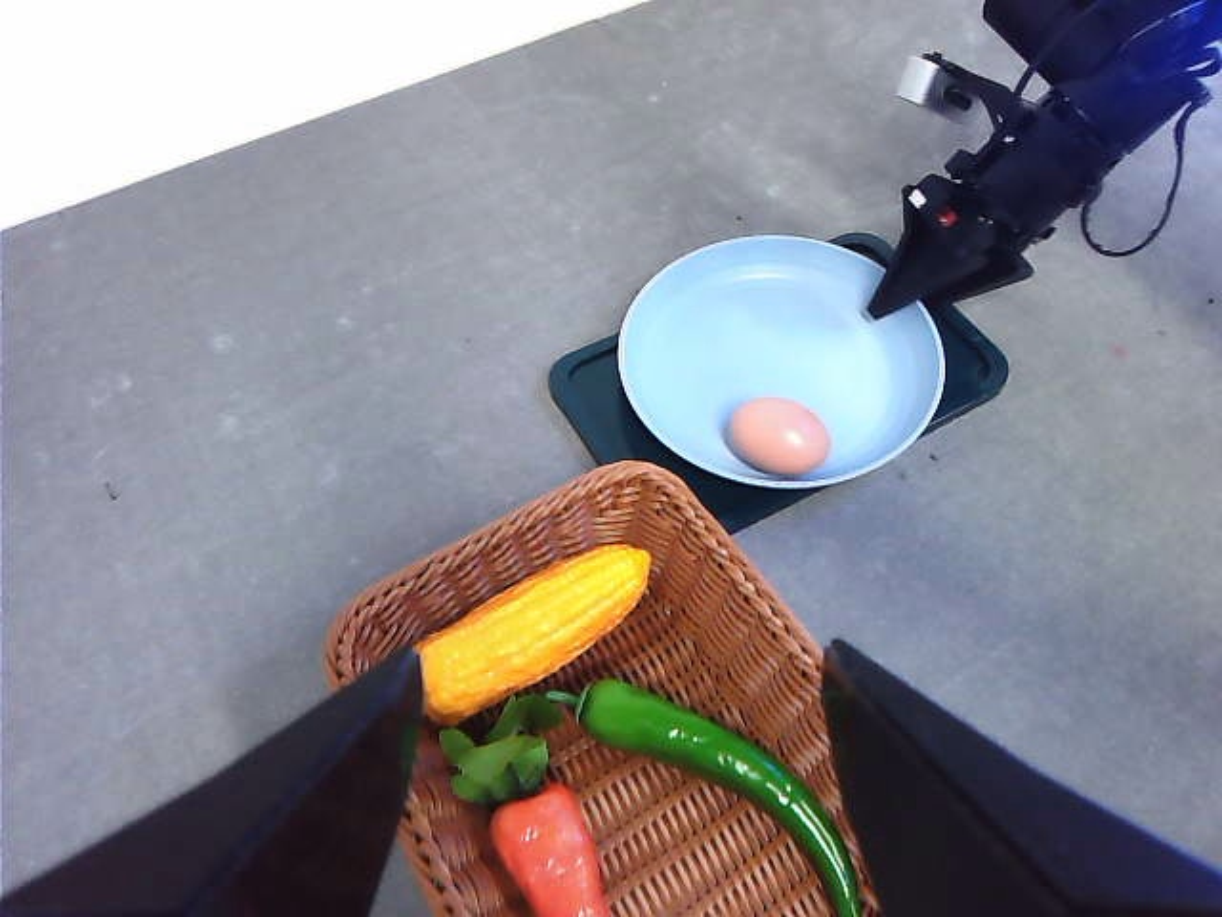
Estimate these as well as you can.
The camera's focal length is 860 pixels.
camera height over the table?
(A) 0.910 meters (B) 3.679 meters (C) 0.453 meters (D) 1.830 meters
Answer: (C) 0.453 meters
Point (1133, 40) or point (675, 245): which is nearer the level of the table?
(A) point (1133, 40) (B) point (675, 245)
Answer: (B) point (675, 245)
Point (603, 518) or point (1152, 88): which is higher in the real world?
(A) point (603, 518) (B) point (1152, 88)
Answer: (B) point (1152, 88)
